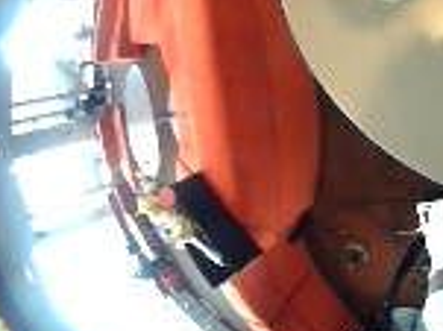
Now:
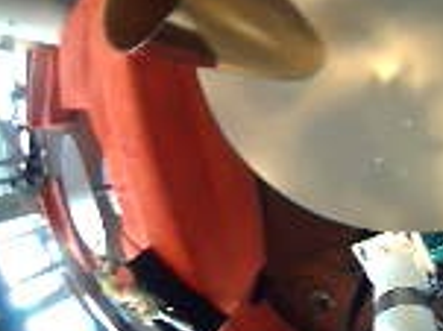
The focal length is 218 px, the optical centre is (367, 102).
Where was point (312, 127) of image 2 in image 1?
[406, 53]
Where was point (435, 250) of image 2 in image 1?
out of view
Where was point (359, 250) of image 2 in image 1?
[423, 210]
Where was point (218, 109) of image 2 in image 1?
[296, 24]
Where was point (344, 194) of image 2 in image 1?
[429, 141]
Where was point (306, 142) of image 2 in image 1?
[396, 69]
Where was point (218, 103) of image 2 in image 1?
[297, 18]
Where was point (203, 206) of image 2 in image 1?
[263, 138]
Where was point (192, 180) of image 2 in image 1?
[255, 110]
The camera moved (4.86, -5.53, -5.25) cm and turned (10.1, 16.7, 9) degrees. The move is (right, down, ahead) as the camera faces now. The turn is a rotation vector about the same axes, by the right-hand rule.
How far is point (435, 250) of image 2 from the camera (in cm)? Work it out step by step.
In image 1: out of view, so can't triangulate
Estimated depth ≈ 41.6 cm
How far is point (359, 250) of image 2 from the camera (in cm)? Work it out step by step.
In image 1: (423, 210)
Lens distortion: too large to triangulate
Estimated depth ≈ 40.5 cm
